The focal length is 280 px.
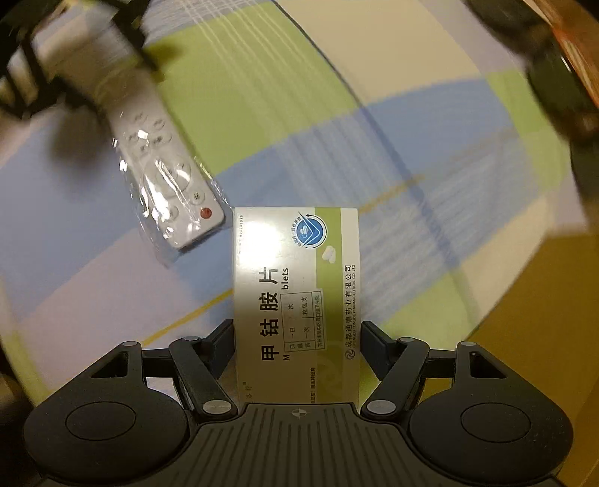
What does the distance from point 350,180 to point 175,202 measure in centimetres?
11.6

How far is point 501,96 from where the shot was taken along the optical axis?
0.207 metres

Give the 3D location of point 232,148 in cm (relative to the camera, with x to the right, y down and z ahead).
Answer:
(-4.1, -7.2, 17.0)

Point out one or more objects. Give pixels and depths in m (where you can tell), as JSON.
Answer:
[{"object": "medicine box", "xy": [295, 295]}, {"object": "remote", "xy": [168, 175], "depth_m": 0.164}]

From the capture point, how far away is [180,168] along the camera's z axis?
6.48 inches

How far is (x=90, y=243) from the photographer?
162 mm

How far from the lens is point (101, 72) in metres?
0.148

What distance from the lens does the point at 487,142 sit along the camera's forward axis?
0.197 metres

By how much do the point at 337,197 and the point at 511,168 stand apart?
0.191 metres

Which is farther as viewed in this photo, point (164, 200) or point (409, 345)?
point (164, 200)

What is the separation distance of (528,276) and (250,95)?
265 millimetres

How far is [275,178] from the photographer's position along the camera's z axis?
173mm

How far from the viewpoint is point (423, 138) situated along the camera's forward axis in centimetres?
18.9

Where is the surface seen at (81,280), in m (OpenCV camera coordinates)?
(-0.156, 0.016, 0.161)

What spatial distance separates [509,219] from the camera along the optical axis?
20.0 centimetres

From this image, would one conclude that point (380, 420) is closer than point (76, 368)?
Yes

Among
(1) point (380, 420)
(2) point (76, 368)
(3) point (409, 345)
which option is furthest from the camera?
(2) point (76, 368)

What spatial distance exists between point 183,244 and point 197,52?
6.07 inches
